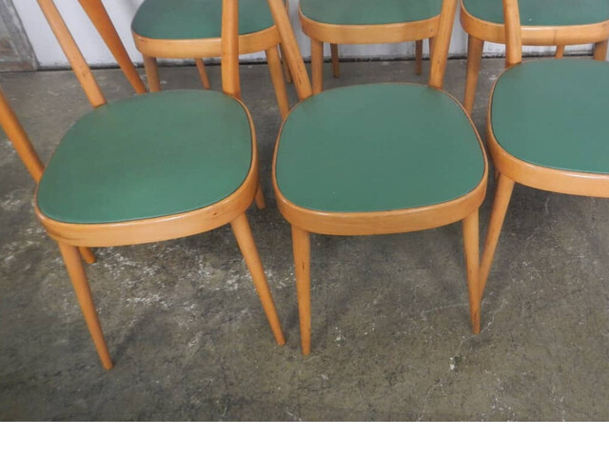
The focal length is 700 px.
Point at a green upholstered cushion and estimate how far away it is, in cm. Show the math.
Position in the image: (147, 159)
Edges: (37, 189), (250, 129)
Apparent size = √((250 - 37)² + (189 - 129)²) = 221 px
Actual size ≈ 39.8 cm
Distance from the camera = focal length × actual size / apparent size = 700 × 39.8 / 221 = 126.1 cm
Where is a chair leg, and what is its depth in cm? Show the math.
Position in the image: (257, 273)
Edges: (237, 217), (282, 344)
Apparent size = √((282 - 237)² + (344 - 217)²) = 135 px
Actual size ≈ 25.3 cm
Distance from the camera = focal length × actual size / apparent size = 700 × 25.3 / 135 = 131.2 cm
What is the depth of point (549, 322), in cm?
147.3
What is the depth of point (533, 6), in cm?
163.5
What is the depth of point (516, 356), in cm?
141.7
